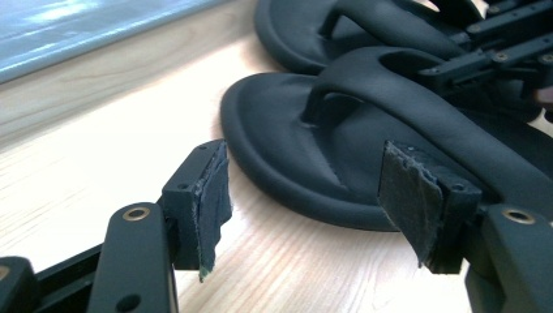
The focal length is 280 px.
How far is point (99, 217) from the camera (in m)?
0.142
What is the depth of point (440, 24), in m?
0.233
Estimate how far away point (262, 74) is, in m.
0.198
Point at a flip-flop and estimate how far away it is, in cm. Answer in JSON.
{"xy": [301, 38], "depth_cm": 23.7}
